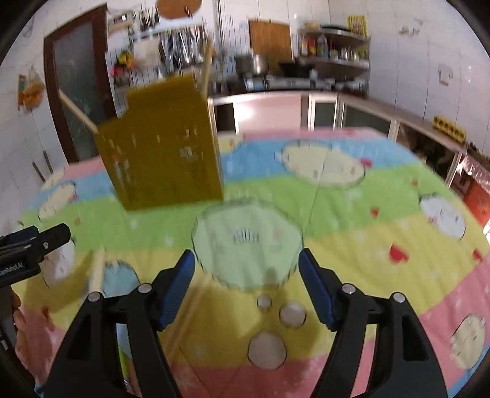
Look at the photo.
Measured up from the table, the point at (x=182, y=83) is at 142 millimetres.
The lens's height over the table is 153 millimetres.
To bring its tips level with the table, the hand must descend 41 millimetres.
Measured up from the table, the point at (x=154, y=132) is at 99 millimetres.
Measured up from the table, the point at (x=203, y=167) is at 46 millimetres.
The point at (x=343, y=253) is 0 millimetres above the table.
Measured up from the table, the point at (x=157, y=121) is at 111 millimetres.
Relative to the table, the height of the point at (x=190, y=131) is 92 millimetres.
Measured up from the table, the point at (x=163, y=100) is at 124 millimetres.
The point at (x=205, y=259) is 0 millimetres above the table.
